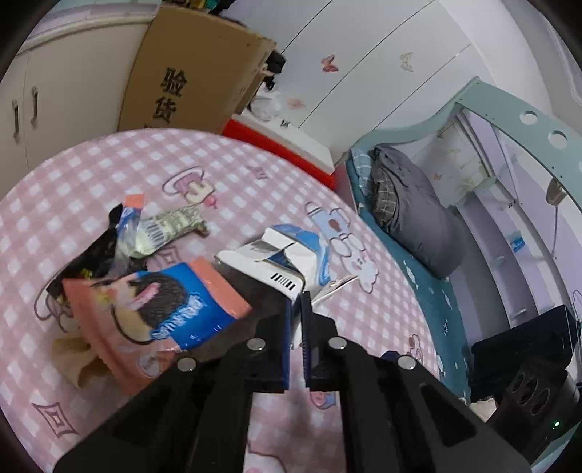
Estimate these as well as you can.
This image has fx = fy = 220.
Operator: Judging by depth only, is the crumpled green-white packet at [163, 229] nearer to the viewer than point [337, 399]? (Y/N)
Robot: Y
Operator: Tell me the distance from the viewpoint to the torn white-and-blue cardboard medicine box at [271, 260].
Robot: approx. 136 mm
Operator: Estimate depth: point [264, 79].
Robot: approx. 968 mm
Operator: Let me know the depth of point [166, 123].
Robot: approx. 675 mm
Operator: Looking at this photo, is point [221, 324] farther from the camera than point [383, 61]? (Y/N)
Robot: N
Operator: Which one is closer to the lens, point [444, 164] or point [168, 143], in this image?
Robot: point [168, 143]
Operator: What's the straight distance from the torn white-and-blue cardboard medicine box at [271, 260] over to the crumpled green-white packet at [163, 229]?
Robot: approx. 72 mm
